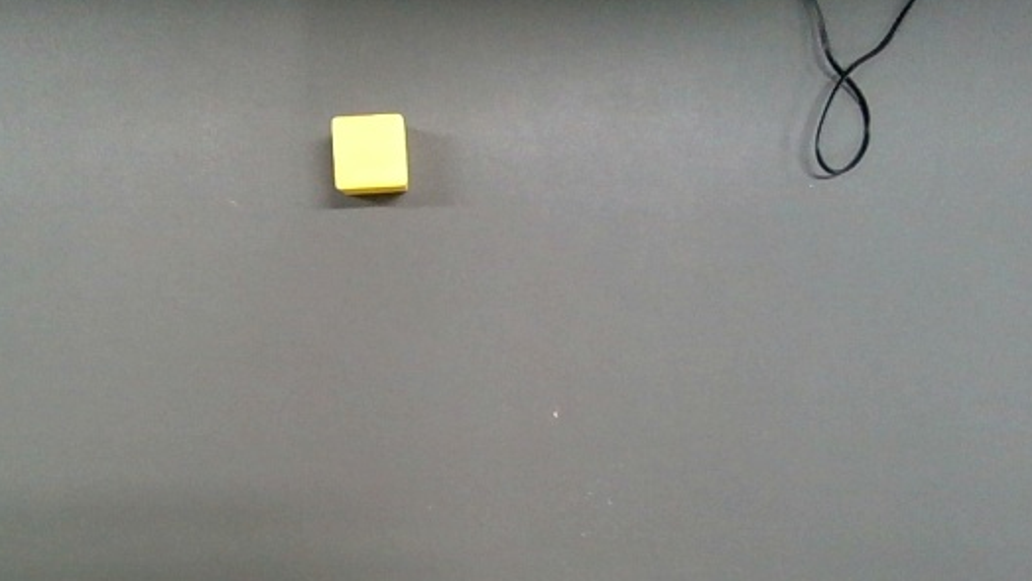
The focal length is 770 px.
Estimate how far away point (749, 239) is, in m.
0.587
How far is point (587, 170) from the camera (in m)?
0.582
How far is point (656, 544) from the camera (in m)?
0.622
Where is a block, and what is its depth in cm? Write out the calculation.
Position in the image: (371, 142)
Endpoints: (368, 114), (372, 193)
Apparent span = √((372 − 368)² + (193 − 114)²) = 79 px
True span ≈ 5.4 cm
Distance = focal length × true span ÷ apparent span = 770 × 5.4 ÷ 79 = 52.6 cm
